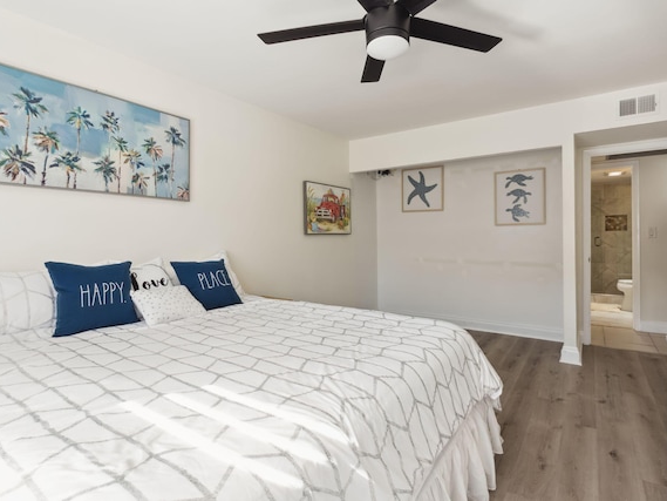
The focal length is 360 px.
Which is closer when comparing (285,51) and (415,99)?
(285,51)

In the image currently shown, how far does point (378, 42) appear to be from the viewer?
1.64 m

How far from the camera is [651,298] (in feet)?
13.7

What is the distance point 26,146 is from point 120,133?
1.69 ft

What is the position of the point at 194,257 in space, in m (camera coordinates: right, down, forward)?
(-1.09, 0.06, 2.90)

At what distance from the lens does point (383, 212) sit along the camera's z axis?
199 inches

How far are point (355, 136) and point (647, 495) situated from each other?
391 centimetres

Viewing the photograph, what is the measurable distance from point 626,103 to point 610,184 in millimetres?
4356

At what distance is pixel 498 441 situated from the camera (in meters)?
1.86

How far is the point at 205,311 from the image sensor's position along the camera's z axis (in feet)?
7.66

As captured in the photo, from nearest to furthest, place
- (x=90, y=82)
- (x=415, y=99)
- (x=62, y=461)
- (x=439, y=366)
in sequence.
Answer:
(x=62, y=461)
(x=439, y=366)
(x=90, y=82)
(x=415, y=99)

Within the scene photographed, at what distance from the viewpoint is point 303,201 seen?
3.90 m

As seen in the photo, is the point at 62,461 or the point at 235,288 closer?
the point at 62,461

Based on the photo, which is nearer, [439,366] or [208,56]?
[439,366]

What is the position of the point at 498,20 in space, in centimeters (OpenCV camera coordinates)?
(94, -131, 204)

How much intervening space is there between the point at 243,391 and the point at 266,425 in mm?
217

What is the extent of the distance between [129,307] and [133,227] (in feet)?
2.37

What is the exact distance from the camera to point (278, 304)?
2.57 m

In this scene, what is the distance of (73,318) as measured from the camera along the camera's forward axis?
1850mm

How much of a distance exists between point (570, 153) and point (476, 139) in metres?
0.87

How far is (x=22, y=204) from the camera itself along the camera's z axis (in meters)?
2.09

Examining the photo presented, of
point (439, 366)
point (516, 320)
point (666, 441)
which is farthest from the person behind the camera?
point (516, 320)

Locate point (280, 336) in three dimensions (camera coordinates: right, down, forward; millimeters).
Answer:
(-244, 401, 1718)
